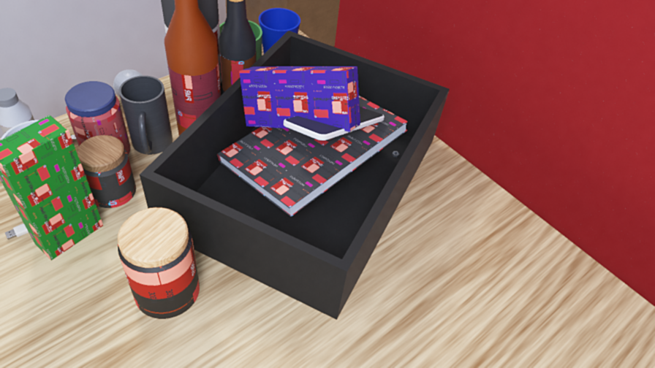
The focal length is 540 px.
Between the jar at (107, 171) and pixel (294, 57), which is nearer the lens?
The jar at (107, 171)

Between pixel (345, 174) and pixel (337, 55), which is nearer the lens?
Pixel (345, 174)

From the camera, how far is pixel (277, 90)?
79.8 centimeters

